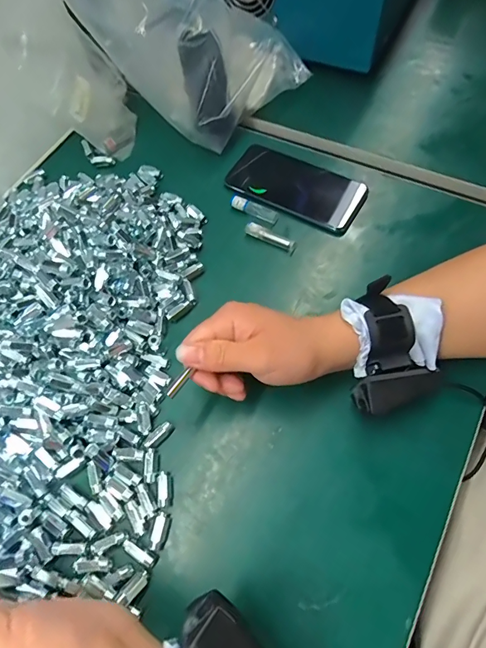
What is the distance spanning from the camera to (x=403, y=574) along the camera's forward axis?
0.293 m

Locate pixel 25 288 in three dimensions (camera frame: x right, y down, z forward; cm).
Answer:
(-20.0, -3.3, 36.8)

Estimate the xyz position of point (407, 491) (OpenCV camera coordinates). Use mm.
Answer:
(129, 131, 313)

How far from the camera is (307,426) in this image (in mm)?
341

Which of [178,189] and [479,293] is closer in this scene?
[479,293]

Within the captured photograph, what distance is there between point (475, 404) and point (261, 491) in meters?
0.195

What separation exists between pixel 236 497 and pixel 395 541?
0.126 metres

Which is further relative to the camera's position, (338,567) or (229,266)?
(229,266)

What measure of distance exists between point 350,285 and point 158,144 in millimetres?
303

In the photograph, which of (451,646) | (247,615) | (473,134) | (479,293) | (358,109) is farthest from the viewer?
(358,109)

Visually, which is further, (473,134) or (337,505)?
(473,134)

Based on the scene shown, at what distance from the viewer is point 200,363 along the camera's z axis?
0.297 m

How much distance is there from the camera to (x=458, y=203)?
0.434m

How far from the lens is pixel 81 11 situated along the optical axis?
0.422m

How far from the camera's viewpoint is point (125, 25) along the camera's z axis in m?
0.438

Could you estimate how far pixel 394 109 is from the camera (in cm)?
56.8

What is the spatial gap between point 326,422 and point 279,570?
0.118m

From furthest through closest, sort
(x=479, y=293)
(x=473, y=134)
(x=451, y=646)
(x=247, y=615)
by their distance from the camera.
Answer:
(x=473, y=134)
(x=451, y=646)
(x=479, y=293)
(x=247, y=615)

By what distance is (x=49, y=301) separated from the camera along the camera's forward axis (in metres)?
0.366

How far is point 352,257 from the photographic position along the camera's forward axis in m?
0.419

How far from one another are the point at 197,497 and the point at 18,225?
0.319m

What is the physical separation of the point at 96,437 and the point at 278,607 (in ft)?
0.645

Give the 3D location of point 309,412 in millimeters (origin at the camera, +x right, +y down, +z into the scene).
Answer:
(57, 77, 346)
